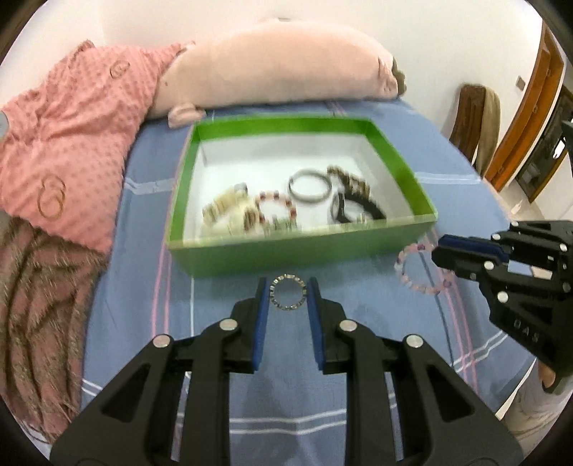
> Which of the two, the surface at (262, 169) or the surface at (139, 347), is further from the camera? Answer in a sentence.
The surface at (262, 169) sits farther back.
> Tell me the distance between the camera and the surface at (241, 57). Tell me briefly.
Approximately 35.5 cm.
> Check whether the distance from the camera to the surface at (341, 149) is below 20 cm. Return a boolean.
False
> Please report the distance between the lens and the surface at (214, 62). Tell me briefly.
Close to 35.4 cm.
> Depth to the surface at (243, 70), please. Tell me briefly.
Roughly 36.6 cm.
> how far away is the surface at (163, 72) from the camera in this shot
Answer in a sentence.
It's about 35.5 cm away.
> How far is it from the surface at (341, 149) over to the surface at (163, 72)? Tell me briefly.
Around 44.1 cm, point to point.
